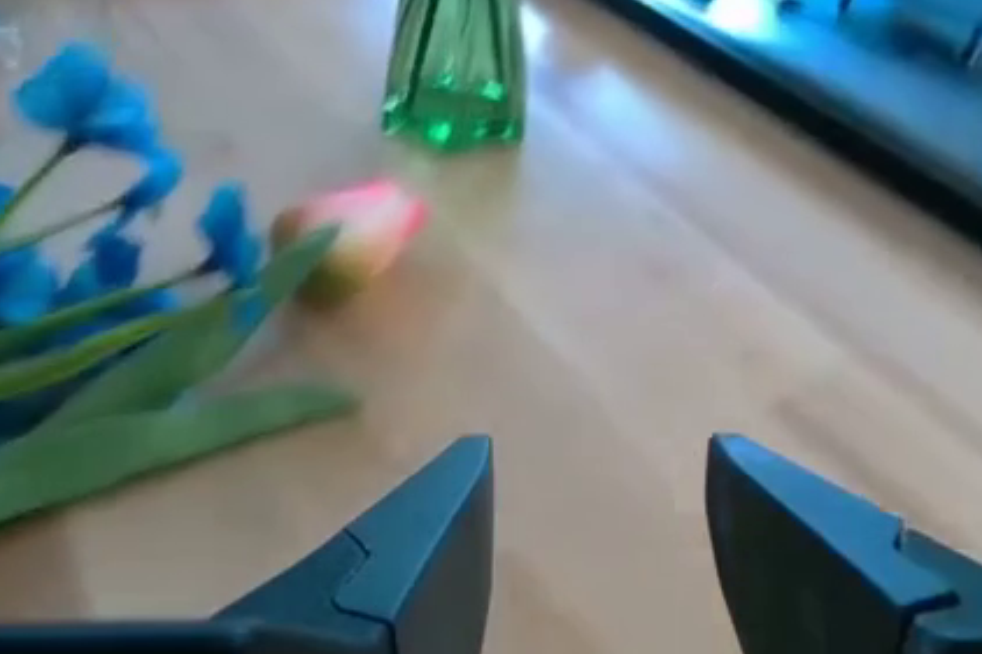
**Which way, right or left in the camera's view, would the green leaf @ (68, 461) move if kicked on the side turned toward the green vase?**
left

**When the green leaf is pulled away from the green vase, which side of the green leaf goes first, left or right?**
left

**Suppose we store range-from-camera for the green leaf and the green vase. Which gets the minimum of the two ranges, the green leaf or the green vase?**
the green leaf

